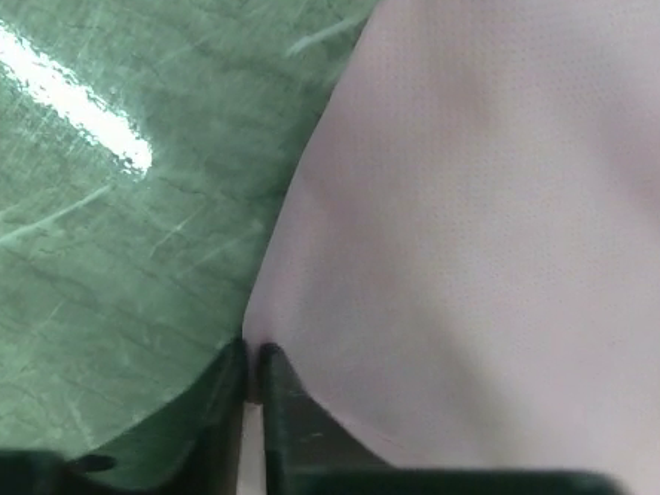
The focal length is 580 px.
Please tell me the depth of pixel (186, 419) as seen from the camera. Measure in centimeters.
9.0 centimeters

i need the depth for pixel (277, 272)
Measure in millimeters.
141 millimeters

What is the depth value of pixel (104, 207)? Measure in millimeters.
130 millimeters

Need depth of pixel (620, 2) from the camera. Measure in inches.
5.0 inches

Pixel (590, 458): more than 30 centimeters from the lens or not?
No

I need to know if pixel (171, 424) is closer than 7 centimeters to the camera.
No

